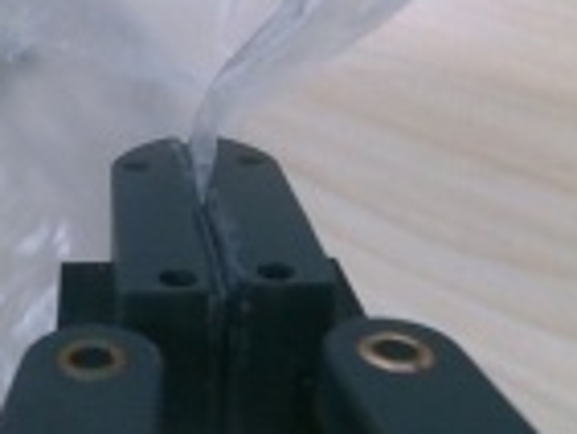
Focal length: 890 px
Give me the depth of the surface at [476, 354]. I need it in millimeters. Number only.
286

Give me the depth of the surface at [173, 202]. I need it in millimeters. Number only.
101

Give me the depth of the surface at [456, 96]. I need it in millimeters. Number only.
342

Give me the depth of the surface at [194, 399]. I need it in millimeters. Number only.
85

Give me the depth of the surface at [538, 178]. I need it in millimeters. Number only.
318

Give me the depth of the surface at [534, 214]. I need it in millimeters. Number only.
311

